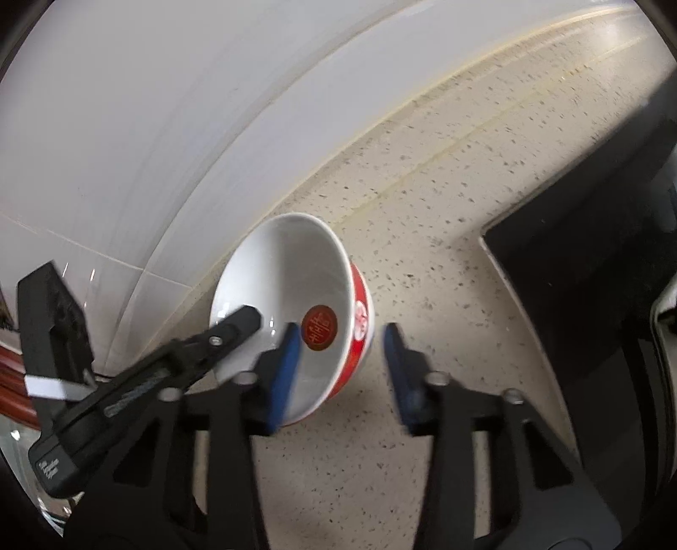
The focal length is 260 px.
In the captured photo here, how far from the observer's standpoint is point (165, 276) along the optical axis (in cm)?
22.6

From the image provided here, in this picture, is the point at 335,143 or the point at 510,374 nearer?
the point at 510,374

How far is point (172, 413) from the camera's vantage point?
5.5cm

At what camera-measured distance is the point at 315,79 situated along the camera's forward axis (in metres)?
0.126

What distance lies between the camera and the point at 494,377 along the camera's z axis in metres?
0.121

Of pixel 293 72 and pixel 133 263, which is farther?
pixel 133 263

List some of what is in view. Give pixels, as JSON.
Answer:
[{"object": "bowl", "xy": [292, 304]}]

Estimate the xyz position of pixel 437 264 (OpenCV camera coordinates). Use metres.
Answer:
(0.061, -0.004, 0.161)

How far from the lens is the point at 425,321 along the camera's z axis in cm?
15.6

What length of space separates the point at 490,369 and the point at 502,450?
0.085 m

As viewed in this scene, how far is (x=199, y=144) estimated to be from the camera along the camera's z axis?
0.141m

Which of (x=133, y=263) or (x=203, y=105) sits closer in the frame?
(x=203, y=105)

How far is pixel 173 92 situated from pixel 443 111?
0.566 ft

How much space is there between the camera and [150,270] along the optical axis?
0.215 metres

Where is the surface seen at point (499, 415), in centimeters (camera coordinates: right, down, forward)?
(4.7, 4.3, 5.9)

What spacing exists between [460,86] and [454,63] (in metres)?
0.018

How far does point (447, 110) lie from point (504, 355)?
0.155 m

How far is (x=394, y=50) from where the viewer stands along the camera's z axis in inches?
4.50
